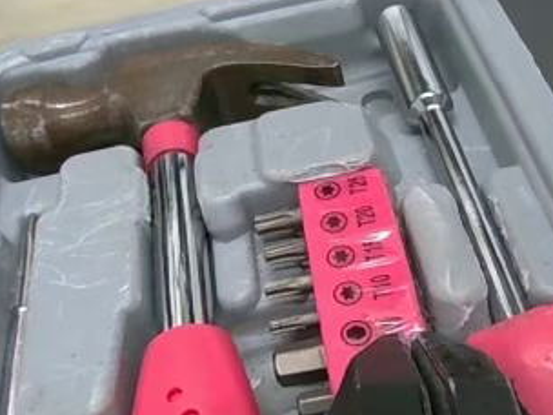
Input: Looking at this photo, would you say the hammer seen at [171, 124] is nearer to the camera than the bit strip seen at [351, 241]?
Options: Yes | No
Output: No
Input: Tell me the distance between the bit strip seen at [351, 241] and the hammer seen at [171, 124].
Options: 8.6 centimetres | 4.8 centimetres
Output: 4.8 centimetres
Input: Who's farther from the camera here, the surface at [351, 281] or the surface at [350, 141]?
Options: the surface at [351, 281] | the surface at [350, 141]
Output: the surface at [350, 141]
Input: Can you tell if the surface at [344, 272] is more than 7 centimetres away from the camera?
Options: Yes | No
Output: Yes
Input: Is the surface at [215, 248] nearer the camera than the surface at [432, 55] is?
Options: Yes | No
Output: Yes
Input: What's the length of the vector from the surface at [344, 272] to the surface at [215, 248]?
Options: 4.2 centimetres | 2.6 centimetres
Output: 2.6 centimetres
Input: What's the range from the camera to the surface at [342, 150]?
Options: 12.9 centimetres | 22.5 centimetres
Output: 12.9 centimetres
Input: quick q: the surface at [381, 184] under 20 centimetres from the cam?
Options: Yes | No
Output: Yes
